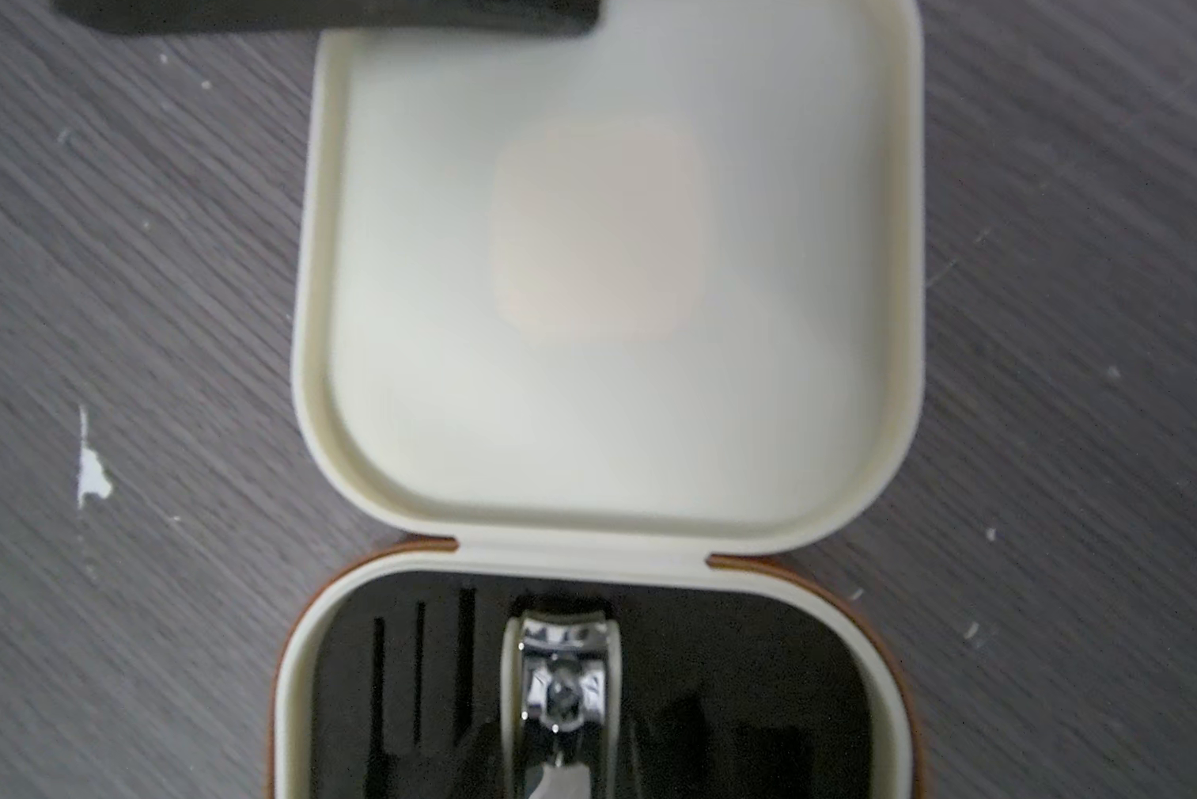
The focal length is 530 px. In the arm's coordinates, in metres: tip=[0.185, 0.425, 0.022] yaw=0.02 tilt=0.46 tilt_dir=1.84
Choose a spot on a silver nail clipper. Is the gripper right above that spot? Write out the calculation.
Silver nail clipper: pixel (558, 685)
Spot straight below the gripper: (582, 743)
Error right in the picture ≈ -0.003 m
Error up in the picture ≈ 0.016 m
Picture right, in the arm's axes = (cos(yaw), sin(yaw)) = (cos(0.02), sin(0.02)) = (1.000, 0.020)
Picture up, in the arm's axes = (-sin(yaw), cos(yaw)) = (-0.020, 1.000)
Move = error right × picture right + error up × picture up = -0.003 × (1.000, 0.020) + 0.016 × (-0.020, 1.000) = (-0.003, 0.016) m
Target = tip + move = (0.185, 0.425) + (-0.003, 0.016) = (0.182, 0.441) m
Distance to move = √((-0.003)² + 0.016²) = 0.016 m
Lined up (within 0.02 m)? 0.016 < 0.02, so yes
